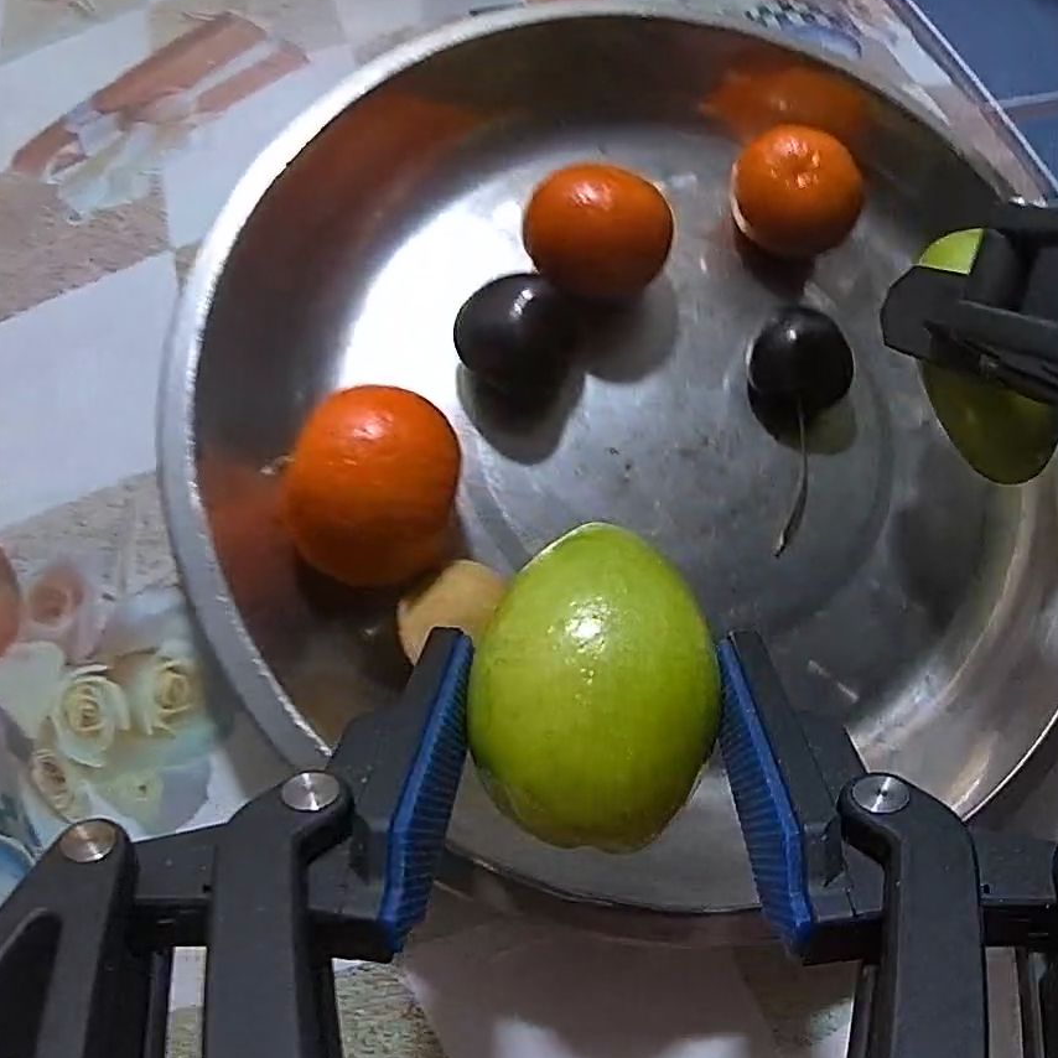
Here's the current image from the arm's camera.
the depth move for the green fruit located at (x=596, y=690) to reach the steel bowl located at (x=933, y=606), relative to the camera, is farther
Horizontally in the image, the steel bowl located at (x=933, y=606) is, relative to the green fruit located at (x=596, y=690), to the right.
